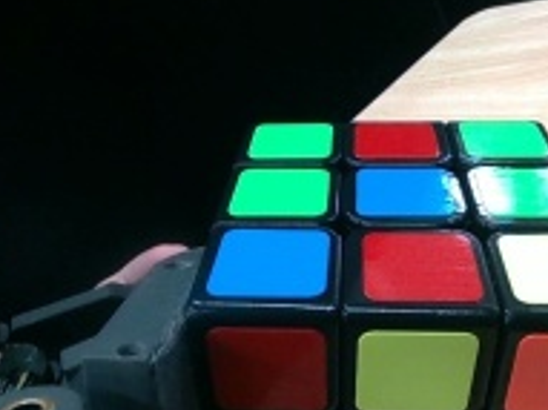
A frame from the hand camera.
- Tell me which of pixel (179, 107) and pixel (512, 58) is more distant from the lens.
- Pixel (179, 107)
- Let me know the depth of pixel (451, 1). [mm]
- About 1433 mm
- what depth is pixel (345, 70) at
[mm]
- About 1267 mm
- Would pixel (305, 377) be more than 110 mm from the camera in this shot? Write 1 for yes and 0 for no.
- 0
